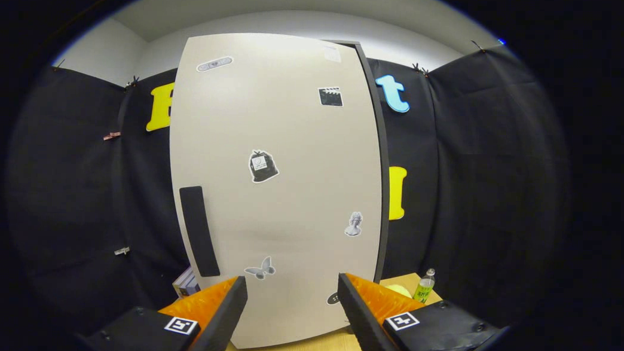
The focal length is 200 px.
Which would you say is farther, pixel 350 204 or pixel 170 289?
pixel 170 289

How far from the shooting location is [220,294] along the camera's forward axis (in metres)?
0.097

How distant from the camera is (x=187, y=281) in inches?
15.96

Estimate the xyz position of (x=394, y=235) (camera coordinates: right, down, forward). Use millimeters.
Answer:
(438, 344, 909)

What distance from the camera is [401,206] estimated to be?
904 mm

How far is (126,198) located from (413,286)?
141.3 centimetres

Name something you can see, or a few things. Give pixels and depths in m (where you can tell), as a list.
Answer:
- shut cabinet door (274, 188)
- bottle (424, 286): 0.478 m

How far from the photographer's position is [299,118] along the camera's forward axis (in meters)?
0.286

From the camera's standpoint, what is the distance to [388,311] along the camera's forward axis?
0.075 meters

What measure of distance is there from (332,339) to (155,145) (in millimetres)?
1127

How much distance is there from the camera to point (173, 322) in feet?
0.153

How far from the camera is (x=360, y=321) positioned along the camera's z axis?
0.255 ft

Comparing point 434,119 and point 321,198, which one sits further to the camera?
point 434,119

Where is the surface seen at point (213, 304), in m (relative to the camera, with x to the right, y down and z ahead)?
(-0.058, 0.088, 0.083)

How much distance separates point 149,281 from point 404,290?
119.3 cm

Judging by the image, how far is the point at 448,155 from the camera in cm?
85.6

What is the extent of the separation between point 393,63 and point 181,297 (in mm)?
1549

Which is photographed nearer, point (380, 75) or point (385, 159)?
point (385, 159)
